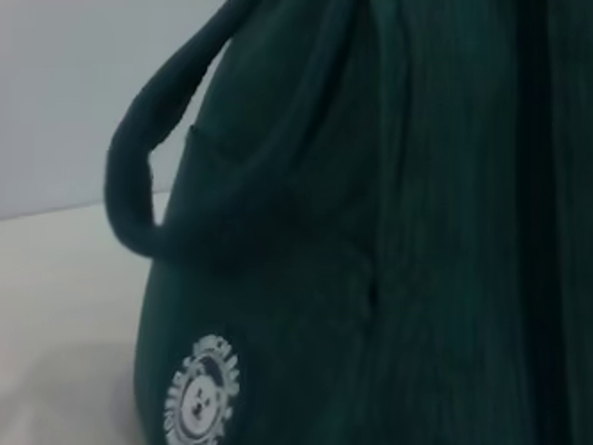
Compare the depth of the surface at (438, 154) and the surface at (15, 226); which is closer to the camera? surface at (438, 154)
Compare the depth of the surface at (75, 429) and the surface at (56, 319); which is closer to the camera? surface at (75, 429)
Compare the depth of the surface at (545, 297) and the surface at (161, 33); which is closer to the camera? surface at (545, 297)
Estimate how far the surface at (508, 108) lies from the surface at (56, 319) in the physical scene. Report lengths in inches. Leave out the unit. 10.6
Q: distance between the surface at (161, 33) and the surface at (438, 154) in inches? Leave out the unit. 15.9
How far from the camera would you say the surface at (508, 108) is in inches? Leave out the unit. 11.0
